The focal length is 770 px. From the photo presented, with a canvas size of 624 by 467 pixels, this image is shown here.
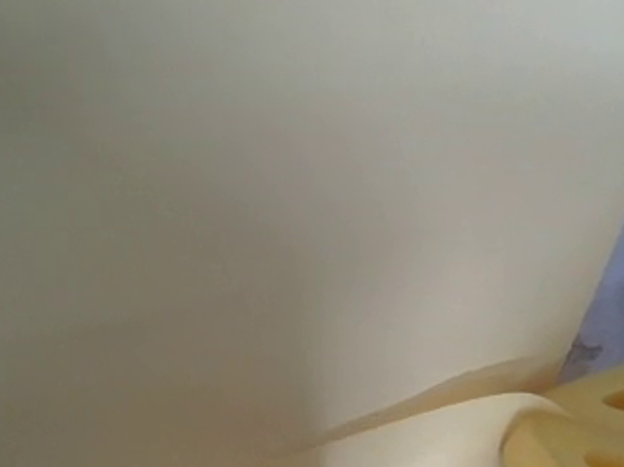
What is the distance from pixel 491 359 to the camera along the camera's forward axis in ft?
0.35

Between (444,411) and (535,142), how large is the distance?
37 mm

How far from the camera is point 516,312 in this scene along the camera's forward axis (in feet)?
0.34

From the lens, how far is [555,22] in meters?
0.09

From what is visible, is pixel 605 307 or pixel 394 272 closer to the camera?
pixel 394 272

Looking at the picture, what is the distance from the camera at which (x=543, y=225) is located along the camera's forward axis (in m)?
0.10

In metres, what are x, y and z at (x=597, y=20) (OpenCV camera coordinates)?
(0.034, -0.026, 0.093)

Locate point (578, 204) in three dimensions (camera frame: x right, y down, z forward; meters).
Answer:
(0.036, -0.004, 0.105)

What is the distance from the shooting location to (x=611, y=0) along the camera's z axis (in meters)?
0.09

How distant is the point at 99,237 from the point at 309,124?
2.2 centimetres

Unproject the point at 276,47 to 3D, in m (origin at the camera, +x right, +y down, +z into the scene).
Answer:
(-0.003, -0.016, 0.068)

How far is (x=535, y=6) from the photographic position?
0.09 m

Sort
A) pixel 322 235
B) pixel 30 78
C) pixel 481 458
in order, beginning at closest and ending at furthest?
pixel 30 78
pixel 322 235
pixel 481 458

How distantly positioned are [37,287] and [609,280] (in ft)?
0.29

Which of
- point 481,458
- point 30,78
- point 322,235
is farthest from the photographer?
point 481,458

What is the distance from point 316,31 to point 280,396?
0.04m

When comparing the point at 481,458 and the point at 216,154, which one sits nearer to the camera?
the point at 216,154

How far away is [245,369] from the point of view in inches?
3.10

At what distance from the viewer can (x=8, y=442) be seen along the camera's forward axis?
0.07 metres

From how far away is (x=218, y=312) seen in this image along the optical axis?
0.07 meters

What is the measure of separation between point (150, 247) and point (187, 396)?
0.02 meters

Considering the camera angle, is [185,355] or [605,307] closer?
[185,355]
